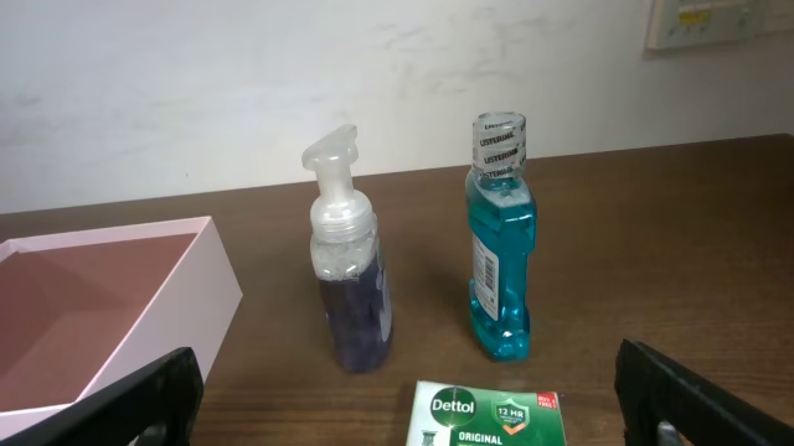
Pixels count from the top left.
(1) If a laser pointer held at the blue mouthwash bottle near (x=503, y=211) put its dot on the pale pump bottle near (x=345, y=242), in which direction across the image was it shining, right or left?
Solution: Left.
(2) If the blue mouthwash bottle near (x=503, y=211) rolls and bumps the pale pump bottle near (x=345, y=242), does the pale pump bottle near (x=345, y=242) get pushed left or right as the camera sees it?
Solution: Left.
